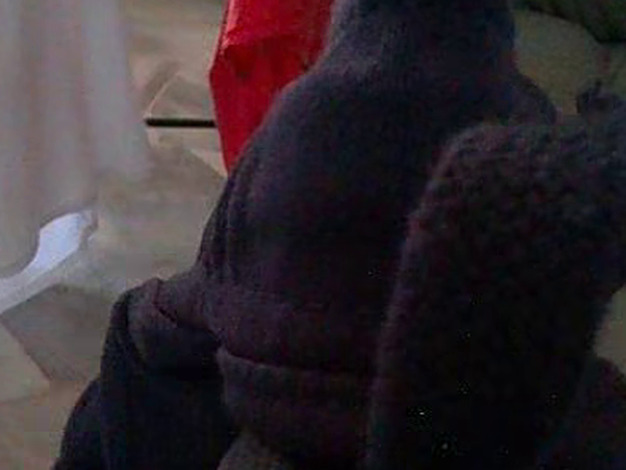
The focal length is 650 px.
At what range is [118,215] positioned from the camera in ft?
3.35

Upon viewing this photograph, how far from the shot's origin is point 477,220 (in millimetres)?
50

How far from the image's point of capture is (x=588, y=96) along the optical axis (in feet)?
0.23

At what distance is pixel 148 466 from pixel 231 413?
45mm

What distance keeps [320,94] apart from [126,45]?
82.0cm

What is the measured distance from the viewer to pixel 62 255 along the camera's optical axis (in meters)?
0.92

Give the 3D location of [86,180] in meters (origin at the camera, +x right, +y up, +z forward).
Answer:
(-0.311, 0.073, 0.891)

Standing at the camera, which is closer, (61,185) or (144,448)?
(144,448)

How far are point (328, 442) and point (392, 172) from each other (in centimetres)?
2.5

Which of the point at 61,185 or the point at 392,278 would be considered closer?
the point at 392,278

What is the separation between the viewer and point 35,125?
0.77 meters

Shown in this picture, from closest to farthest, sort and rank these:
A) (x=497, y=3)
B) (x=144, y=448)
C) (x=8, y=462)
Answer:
(x=497, y=3) → (x=144, y=448) → (x=8, y=462)

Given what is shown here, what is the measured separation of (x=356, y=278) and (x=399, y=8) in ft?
0.10

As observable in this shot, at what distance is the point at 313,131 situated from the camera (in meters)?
0.07

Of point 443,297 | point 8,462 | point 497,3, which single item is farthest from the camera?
point 8,462

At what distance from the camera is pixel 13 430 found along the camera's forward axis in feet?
2.52

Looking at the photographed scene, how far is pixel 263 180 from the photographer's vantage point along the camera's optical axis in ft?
0.22

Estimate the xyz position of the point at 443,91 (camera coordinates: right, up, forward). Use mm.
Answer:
(13, 14, 65)

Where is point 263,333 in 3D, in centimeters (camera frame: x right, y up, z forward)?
(-0.5, -1.0, 6.3)

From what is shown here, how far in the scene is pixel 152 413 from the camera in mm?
101

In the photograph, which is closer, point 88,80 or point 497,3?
point 497,3

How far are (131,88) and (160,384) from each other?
0.82 metres

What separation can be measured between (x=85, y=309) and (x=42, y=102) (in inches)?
11.46
